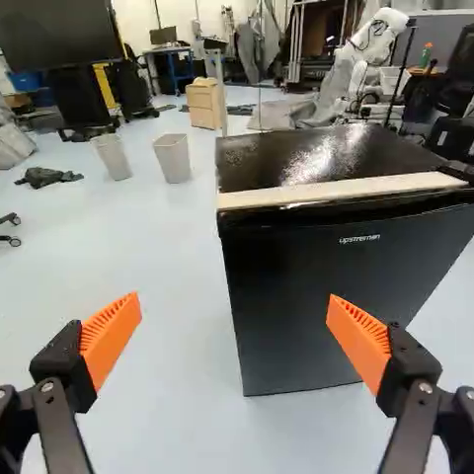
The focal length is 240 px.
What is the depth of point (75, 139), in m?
3.729
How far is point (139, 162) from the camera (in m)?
2.779
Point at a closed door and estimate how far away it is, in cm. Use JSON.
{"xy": [316, 297], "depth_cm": 50.5}
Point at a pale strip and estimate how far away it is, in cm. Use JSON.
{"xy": [347, 191], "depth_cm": 39.9}
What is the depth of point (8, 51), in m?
2.867
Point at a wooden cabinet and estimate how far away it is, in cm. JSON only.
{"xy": [203, 104], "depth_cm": 320.3}
